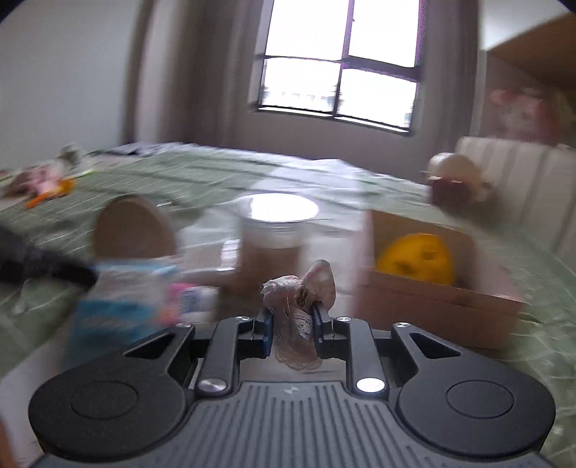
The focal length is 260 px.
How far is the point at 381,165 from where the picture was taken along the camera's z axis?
6.781 ft

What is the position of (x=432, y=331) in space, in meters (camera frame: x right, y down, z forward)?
(0.138, 0.087, 0.234)

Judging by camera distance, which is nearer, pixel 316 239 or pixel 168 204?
pixel 316 239

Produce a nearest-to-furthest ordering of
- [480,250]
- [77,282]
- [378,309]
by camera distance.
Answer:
[77,282] < [378,309] < [480,250]

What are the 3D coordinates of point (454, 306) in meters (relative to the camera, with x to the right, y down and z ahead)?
(0.153, 0.060, 0.220)

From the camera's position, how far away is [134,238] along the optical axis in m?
0.241

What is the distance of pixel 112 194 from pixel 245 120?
6.293ft

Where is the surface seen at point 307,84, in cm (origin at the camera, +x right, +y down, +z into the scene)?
(12.3, -135.7, 201.2)

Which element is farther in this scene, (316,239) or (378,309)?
(316,239)

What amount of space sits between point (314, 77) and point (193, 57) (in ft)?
3.690

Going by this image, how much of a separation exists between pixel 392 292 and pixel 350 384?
0.189 metres

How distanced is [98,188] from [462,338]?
77.7cm

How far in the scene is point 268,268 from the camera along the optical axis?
0.261 metres

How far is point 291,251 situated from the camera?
25.8 cm

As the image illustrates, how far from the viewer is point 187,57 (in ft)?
6.009

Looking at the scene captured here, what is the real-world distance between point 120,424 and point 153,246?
0.237 m

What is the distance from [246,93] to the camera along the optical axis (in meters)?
2.068

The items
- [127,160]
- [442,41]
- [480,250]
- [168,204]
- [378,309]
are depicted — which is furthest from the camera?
[442,41]

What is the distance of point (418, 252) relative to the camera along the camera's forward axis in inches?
11.52

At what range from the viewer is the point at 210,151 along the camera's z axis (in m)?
1.202

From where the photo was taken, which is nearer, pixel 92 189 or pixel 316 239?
pixel 316 239

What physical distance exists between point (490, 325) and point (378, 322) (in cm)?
12.6

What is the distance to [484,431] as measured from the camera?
0.035 meters
